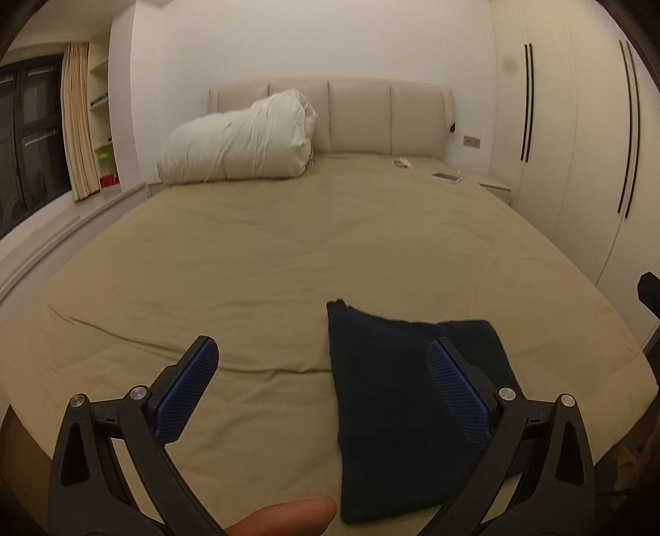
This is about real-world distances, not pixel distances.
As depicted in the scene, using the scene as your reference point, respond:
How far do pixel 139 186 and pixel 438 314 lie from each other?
7.781 feet

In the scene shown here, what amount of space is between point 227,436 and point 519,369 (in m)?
0.411

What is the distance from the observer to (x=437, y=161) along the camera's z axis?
5.582 feet

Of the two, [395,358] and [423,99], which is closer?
[395,358]

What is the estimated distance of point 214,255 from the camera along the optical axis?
0.605 meters

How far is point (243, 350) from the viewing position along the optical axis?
1.158ft

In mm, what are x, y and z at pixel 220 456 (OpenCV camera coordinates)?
(-117, 213, 208)

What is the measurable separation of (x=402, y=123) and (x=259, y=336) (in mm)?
1782

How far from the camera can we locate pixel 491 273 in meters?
0.502

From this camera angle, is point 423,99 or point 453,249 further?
point 423,99

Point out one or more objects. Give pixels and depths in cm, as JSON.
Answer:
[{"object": "rolled white duvet", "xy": [239, 140], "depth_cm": 109.9}, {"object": "padded headboard", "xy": [359, 116], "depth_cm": 156.8}, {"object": "olive-tan bedsheet", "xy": [268, 256], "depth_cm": 59.8}]

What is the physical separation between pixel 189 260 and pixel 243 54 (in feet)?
6.198

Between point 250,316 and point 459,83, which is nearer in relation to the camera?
point 250,316

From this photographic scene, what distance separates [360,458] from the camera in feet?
0.666

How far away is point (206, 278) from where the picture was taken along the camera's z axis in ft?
1.712

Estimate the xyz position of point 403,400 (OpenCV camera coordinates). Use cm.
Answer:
(9.3, 15.8, 26.0)

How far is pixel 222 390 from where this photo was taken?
289mm

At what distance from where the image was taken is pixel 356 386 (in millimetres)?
287
